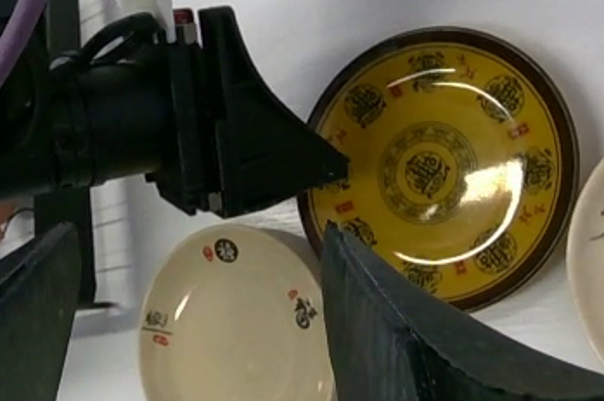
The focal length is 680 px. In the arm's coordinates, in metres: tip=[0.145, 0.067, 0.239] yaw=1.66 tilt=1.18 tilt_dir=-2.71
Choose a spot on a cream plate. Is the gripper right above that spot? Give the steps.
Cream plate: pixel (234, 353)
Where the gripper would land: (517, 264)
Error right in the picture ~ -0.174 m
Error up in the picture ~ -0.052 m
Picture right, in the arm's axes = (cos(yaw), sin(yaw)) = (cos(1.66), sin(1.66)) = (-0.089, 0.996)
Picture up, in the arm's axes = (-sin(yaw), cos(yaw)) = (-0.996, -0.089)
Move = error right * picture right + error up * picture up = -0.174 * (-0.089, 0.996) + (-0.052) * (-0.996, -0.089) = (0.067, -0.169) m
Target = tip + move = (0.145, 0.067) + (0.067, -0.169) = (0.212, -0.102) m
Length of the move = sqrt(0.067**2 + (-0.169)**2) = 0.182 m
Lined up (within 0.02 m)? 0.182 >= 0.02, so no
